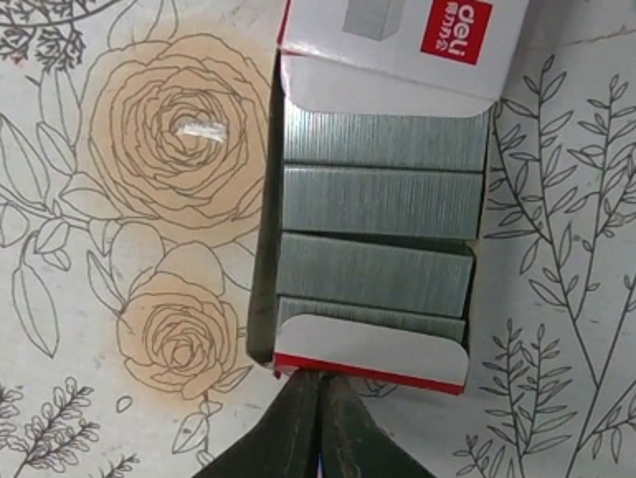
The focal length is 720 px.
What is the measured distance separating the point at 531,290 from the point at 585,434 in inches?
1.41

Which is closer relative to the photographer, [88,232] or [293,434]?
[293,434]

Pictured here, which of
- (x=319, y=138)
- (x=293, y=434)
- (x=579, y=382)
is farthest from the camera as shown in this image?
(x=579, y=382)

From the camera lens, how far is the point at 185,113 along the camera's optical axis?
0.454 feet

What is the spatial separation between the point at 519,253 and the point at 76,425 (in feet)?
0.335

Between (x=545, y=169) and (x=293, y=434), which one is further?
(x=545, y=169)

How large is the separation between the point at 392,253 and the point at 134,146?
2.13 inches

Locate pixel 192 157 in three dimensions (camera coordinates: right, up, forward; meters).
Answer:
(-0.024, 0.015, 0.140)

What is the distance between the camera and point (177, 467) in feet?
0.516

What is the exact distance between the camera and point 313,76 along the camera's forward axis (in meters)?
0.123

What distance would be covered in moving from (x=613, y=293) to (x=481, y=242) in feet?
0.096

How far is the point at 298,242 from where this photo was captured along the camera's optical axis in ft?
0.424

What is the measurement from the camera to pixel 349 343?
131mm

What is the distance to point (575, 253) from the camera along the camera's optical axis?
0.142m

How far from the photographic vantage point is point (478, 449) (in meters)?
0.153

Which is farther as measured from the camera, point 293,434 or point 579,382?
point 579,382

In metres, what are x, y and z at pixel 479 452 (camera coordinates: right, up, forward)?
(0.036, -0.047, 0.153)

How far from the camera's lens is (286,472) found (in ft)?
0.288

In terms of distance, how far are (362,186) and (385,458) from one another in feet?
0.171

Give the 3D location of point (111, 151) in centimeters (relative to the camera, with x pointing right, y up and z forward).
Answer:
(-4.0, 1.7, 14.1)

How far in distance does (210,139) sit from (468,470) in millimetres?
90

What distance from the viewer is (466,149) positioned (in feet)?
0.410

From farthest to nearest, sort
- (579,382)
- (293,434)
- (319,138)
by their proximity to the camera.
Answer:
(579,382) > (319,138) > (293,434)
